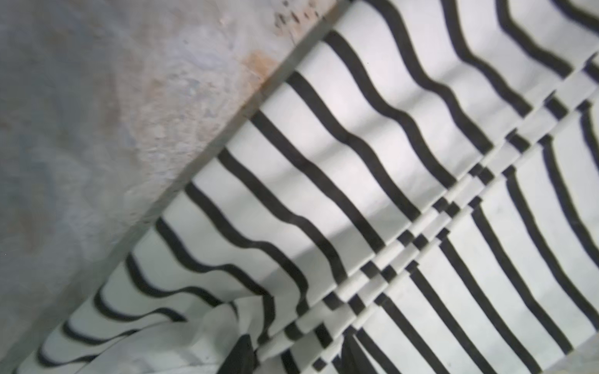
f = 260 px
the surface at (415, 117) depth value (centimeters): 10
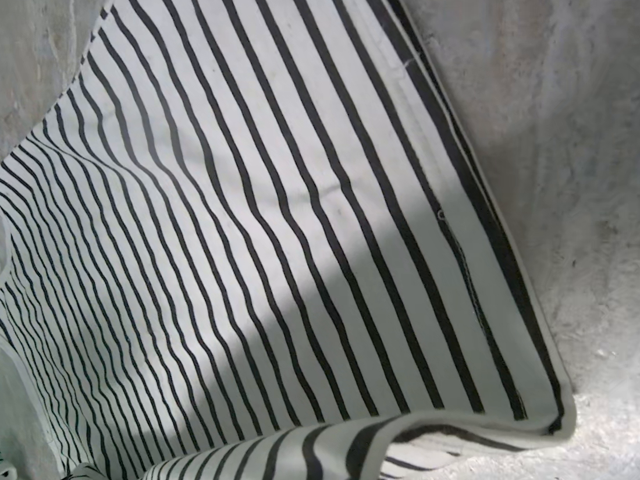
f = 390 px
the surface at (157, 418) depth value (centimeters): 32
